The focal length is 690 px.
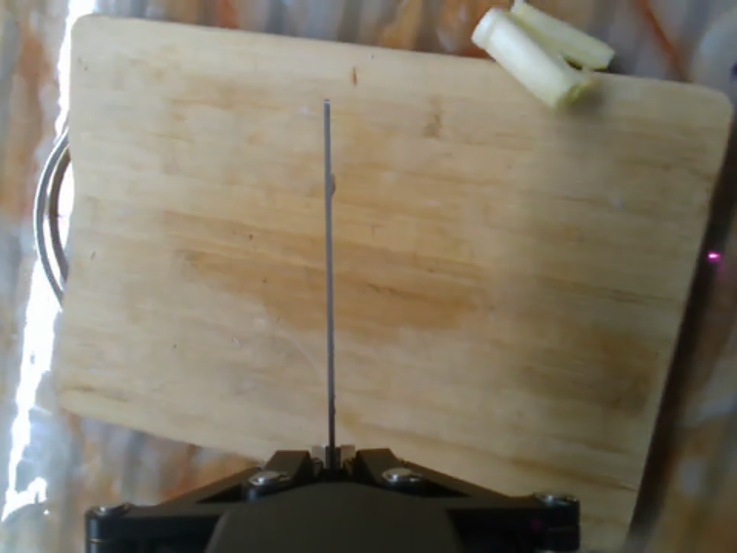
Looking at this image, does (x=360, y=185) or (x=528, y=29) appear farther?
(x=360, y=185)

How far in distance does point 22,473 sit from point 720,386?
1.405 feet

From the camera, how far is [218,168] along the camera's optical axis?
0.369m

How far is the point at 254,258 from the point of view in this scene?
376mm

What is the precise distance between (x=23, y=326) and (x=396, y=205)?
0.257m

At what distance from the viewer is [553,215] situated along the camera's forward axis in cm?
33.8

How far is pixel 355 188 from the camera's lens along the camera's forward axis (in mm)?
355

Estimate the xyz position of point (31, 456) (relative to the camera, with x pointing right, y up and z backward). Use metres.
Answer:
(-0.223, -0.119, -0.456)

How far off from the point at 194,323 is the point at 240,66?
144 millimetres

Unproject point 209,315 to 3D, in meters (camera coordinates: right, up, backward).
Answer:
(-0.090, -0.022, -0.389)

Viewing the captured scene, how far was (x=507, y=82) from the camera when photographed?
1.083 ft

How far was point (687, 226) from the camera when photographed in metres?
0.327

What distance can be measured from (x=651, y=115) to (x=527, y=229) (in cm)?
7.5

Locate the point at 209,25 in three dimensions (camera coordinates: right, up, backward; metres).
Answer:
(-0.086, 0.135, -0.371)

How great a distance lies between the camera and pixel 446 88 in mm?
336

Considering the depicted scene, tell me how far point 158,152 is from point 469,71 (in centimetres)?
17.0

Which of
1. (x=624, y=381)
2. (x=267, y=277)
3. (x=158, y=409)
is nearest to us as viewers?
(x=624, y=381)

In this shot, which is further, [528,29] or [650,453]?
[650,453]

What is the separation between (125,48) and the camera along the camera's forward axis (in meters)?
0.367

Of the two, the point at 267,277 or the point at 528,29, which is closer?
the point at 528,29

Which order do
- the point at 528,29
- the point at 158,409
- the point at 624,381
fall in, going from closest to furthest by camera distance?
the point at 528,29 → the point at 624,381 → the point at 158,409

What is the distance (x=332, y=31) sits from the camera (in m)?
0.358

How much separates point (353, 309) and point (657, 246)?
0.152 meters
